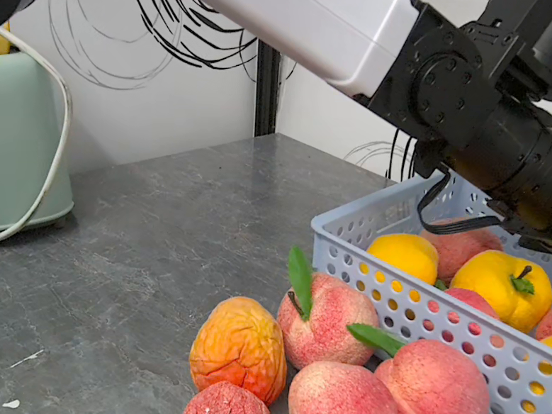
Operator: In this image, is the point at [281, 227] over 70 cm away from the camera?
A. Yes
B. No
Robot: B
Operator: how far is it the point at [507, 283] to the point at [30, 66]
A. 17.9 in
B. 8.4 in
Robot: A
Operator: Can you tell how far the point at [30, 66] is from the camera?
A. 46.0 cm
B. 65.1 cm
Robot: A
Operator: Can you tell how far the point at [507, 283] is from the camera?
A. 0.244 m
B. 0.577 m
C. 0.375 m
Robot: C
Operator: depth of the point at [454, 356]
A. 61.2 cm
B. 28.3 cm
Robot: B
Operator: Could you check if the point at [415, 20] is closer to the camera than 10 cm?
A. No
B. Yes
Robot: A
